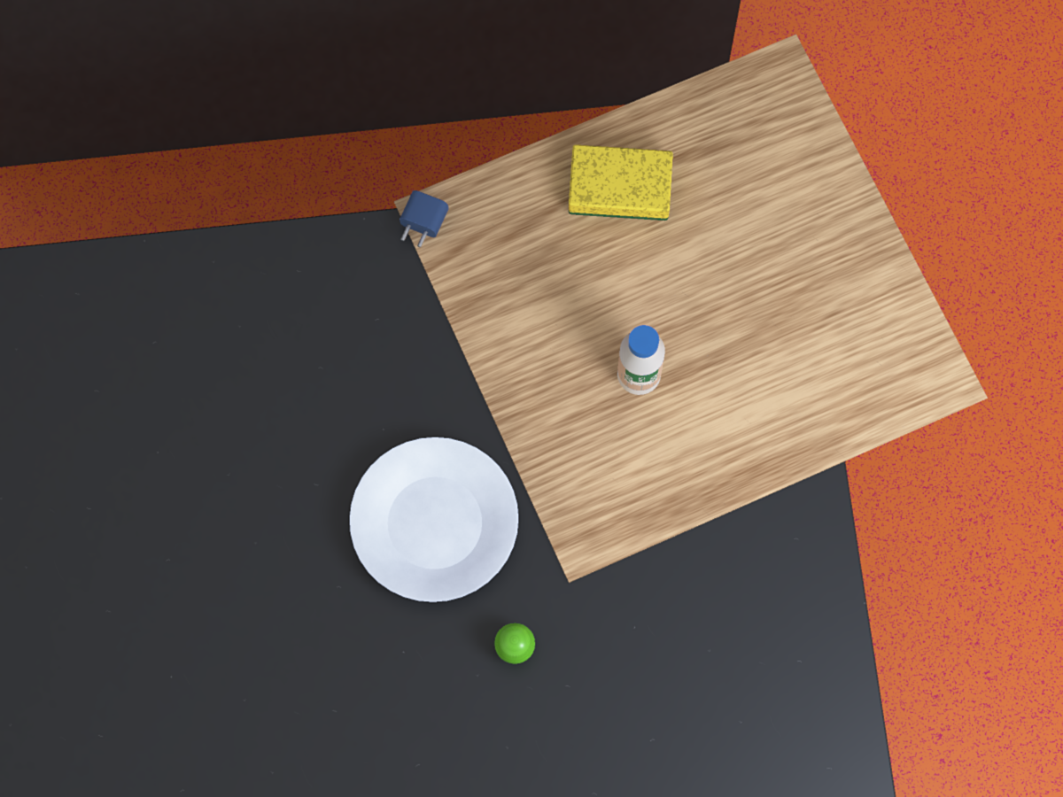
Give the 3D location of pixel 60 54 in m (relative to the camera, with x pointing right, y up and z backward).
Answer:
(-0.572, 0.418, -2.710)

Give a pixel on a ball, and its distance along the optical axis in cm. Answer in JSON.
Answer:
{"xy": [515, 643], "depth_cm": 218.2}

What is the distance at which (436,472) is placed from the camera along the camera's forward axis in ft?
7.431

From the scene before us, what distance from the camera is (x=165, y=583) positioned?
88.20 inches

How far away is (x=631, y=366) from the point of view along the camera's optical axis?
7.260 ft

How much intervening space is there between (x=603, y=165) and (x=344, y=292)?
30.2 centimetres

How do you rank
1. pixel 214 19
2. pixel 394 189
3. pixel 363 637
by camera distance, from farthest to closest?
pixel 394 189 → pixel 214 19 → pixel 363 637

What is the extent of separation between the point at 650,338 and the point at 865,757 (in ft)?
1.515

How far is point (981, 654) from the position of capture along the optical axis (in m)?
2.821

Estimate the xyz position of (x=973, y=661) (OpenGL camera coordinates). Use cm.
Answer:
(55.9, -33.2, -281.9)

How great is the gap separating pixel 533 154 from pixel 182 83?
2.141ft

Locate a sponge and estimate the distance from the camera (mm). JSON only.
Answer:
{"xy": [620, 182], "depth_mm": 2326}

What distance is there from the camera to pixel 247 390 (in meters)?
2.297

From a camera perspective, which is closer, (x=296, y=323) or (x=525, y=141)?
(x=296, y=323)

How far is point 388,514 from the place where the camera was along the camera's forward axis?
2.255 metres

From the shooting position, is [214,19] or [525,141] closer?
[214,19]

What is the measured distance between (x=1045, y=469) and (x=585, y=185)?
888mm

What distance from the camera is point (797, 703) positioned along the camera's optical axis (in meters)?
2.203

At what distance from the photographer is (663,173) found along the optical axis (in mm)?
2329
